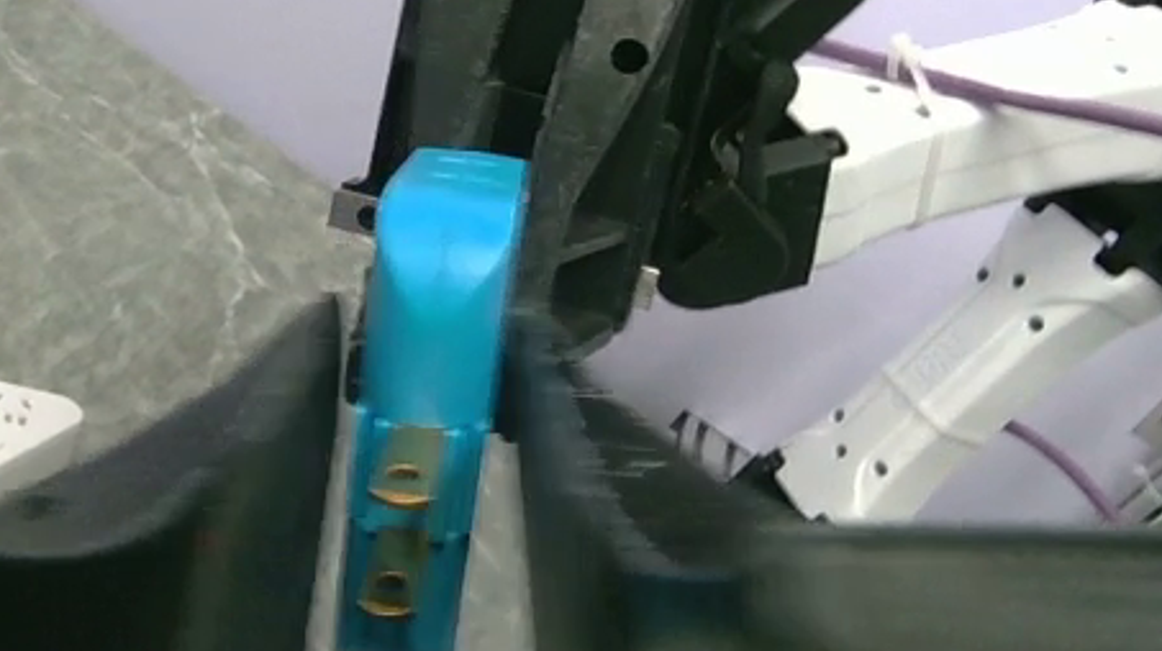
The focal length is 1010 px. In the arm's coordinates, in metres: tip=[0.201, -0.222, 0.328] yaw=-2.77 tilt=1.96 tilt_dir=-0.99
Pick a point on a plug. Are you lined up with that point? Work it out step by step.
Plug: pixel (445, 306)
Where the gripper would land if lowered vertically: (426, 328)
Offset right in the picture ≈ -0.007 m
Offset up in the picture ≈ -0.031 m (measured in the arm's xy plane; from this camera angle, the point appears above the landing spot)
Picture right, in the arm's axes = (cos(yaw), sin(yaw)) = (cos(-2.77), sin(-2.77)) = (-0.932, -0.363)
Picture up, in the arm's axes = (-sin(yaw), cos(yaw)) = (0.363, -0.932)
Move = offset right · picture right + offset up · picture up = -0.007 · (-0.932, -0.363) + (-0.031) · (0.363, -0.932) = (-0.005, 0.031) m
Goal = tip + move = (0.201, -0.222) + (-0.005, 0.031) = (0.196, -0.191) m
Length of the move = √((-0.005)² + 0.031²) = 0.031 m
Lined up (within 0.02 m)? 0.031 ≥ 0.02, so no
